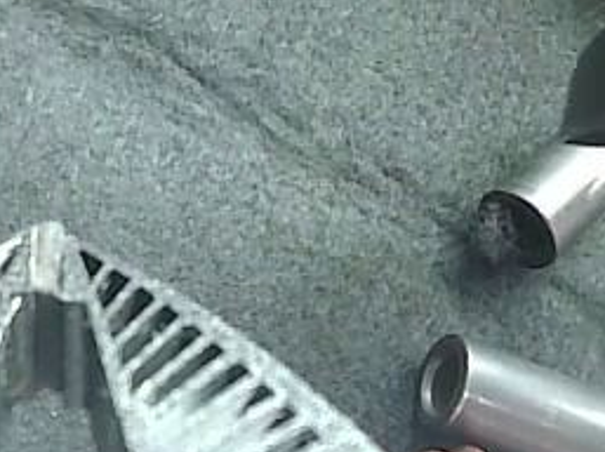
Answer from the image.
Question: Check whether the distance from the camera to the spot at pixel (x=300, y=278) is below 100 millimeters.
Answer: no

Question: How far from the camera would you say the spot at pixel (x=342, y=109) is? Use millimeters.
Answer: 289 millimeters

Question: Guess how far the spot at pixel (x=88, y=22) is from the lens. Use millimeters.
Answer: 273 millimeters

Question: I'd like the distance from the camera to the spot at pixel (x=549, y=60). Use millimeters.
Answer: 320 millimeters

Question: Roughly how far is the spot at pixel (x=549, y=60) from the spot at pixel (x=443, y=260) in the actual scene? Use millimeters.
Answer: 74 millimeters

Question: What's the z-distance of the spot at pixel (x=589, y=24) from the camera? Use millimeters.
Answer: 332 millimeters

